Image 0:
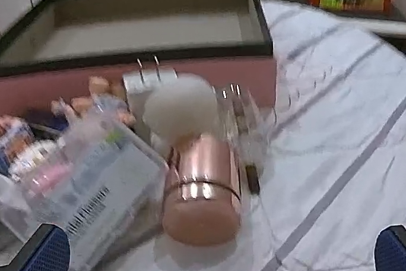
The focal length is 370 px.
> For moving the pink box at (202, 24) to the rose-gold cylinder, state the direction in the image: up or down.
Down.
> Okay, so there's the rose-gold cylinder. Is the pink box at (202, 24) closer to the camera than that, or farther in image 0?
Farther.
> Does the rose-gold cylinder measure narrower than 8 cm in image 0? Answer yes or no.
Yes.
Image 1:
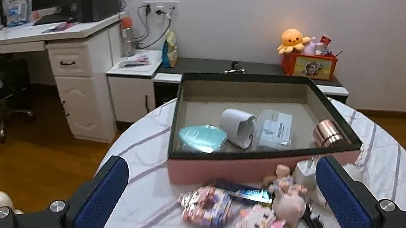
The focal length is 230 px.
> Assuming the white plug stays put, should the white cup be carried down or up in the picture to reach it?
Down.
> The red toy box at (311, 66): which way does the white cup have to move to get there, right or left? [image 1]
Right.
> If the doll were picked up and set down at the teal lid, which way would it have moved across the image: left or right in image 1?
Left.
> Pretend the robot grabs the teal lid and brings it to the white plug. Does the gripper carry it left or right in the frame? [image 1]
Right.
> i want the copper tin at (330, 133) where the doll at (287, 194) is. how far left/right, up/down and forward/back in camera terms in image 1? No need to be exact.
Left 10 cm, down 5 cm, back 9 cm.
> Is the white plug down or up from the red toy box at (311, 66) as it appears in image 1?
Down.
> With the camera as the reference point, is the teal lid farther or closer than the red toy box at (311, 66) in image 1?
Closer.
